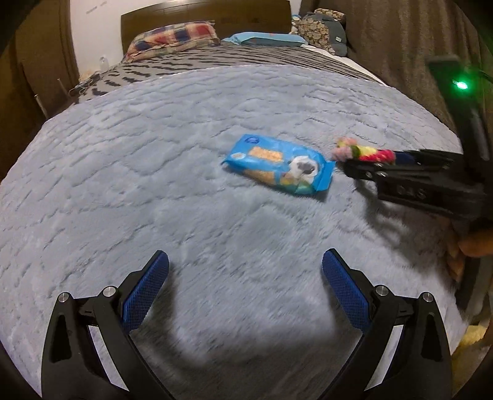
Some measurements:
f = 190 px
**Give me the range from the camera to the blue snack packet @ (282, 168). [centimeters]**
Approximately 15.6 centimeters.

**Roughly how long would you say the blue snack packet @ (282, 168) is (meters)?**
Approximately 0.094 meters.

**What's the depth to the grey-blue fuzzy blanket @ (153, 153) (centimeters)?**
Approximately 19.0 centimeters.

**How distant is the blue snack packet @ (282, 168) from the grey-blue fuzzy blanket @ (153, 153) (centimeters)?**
Approximately 14.0 centimeters.

